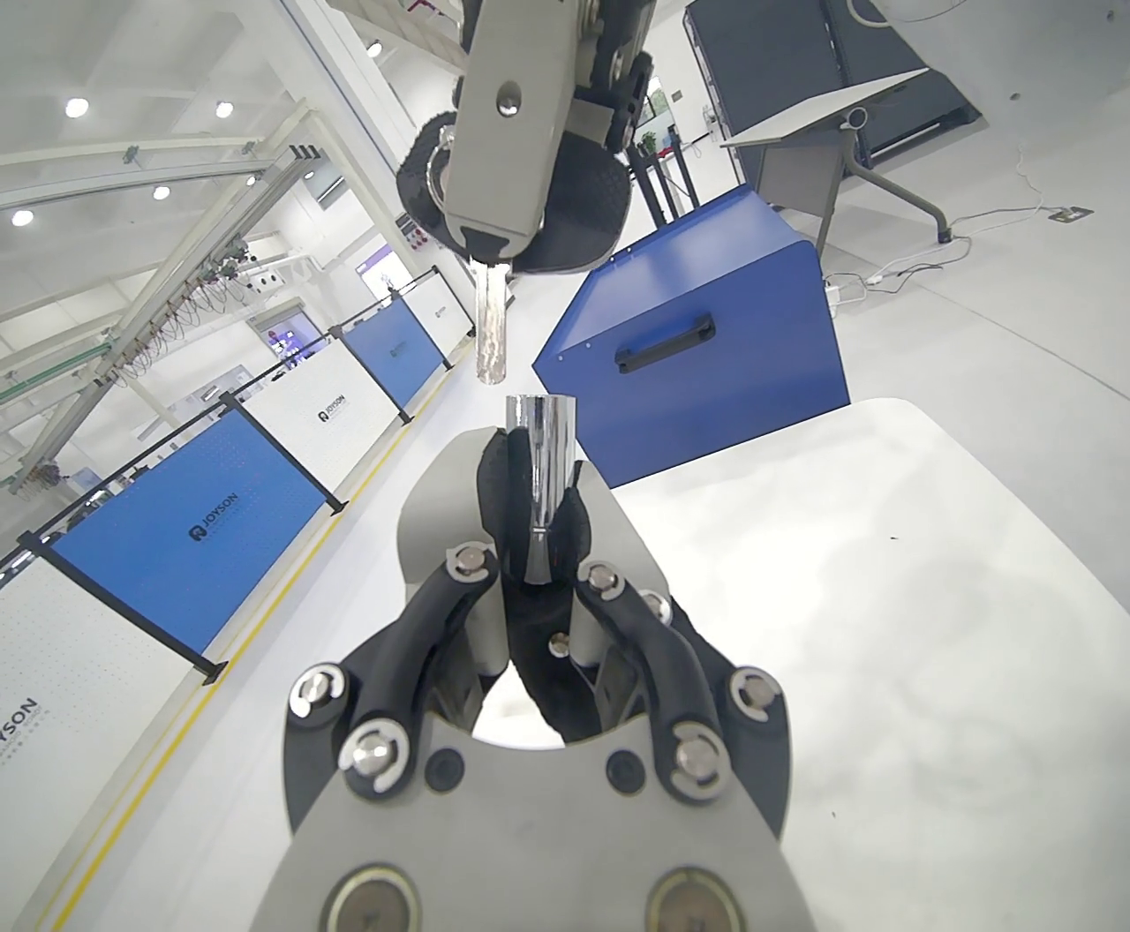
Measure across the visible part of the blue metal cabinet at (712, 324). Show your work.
Physical span ≈ 40.4 cm
Endpoints: (545, 385), (822, 285)
Span in the image = √((822 − 545)² + (385 − 285)²) = 294 px
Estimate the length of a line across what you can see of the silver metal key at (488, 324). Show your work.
Physical span ≈ 2.9 cm
Endpoints: (486, 384), (490, 266)
Span in the image = √((490 − 486)² + (384 − 266)²) = 118 px
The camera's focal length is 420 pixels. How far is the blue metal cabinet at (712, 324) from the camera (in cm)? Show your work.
Depth = focal length × physical span / span in the image = 420 × 40.4 / 294 = 57.7 cm
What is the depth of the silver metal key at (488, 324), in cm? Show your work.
Depth = focal length × physical span / span in the image = 420 × 2.9 / 118 = 10.3 cm
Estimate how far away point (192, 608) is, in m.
2.651
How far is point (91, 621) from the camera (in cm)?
225.7
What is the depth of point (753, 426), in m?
0.639
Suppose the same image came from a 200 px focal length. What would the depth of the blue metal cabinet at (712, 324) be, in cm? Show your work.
Depth = focal length × physical span / span in the image = 200 × 40.4 / 294 = 27.5 cm
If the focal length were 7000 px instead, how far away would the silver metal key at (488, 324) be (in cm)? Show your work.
Depth = focal length × physical span / span in the image = 7000 × 2.9 / 118 = 172.0 cm
